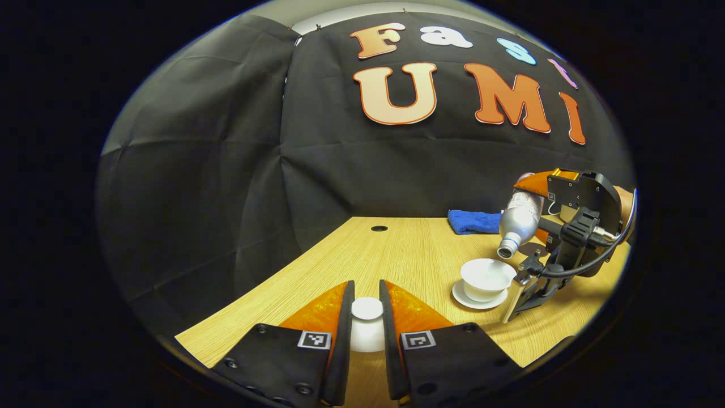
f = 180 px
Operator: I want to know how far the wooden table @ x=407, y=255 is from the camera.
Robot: Close to 391 mm.
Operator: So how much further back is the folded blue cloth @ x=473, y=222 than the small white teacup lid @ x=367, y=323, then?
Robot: That's about 394 mm.
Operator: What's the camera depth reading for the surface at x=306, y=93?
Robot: Roughly 585 mm.
